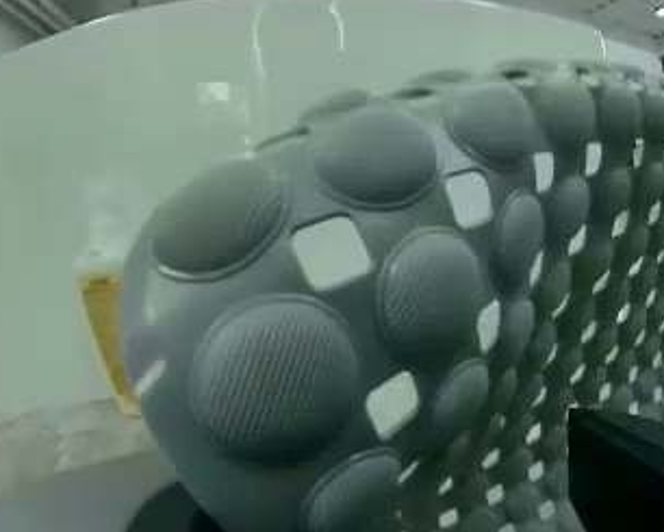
The range from the camera to the spot at pixel (495, 35) is 0.453 m.
The distance between the lens and the spot at pixel (404, 44) is 0.453 m.
From where the picture was taken, the spot at pixel (478, 16) is about 0.447 m away.
In this image, the depth of the spot at pixel (231, 133) is roughly 0.466 m.
In camera coordinates, the spot at pixel (452, 20) has a depth of 0.447 m.
